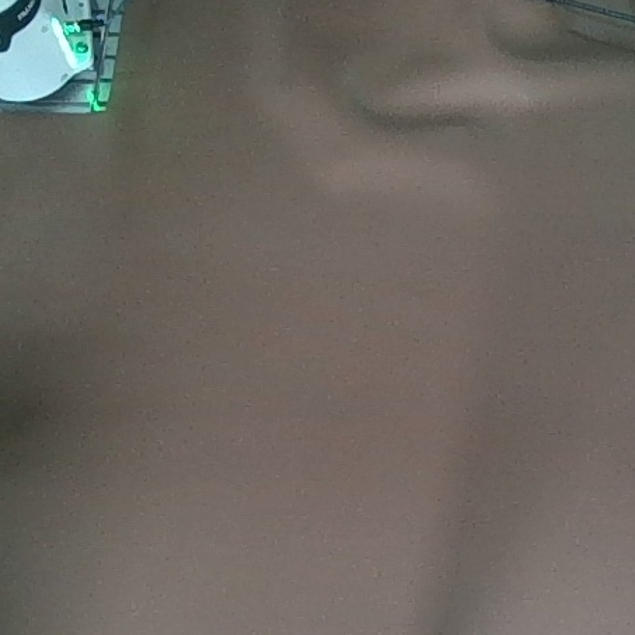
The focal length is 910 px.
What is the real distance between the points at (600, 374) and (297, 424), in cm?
37.6
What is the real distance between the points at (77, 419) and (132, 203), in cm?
30.4
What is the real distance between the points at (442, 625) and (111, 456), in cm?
44.1
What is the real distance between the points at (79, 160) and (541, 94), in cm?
63.2
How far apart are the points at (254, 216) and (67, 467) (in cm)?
39.9
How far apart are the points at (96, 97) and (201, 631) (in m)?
0.747
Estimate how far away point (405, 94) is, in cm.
124.5
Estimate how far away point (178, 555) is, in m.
1.055
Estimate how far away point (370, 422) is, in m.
1.106
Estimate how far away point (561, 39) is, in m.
1.273
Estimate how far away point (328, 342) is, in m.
1.143
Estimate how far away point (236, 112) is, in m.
1.248
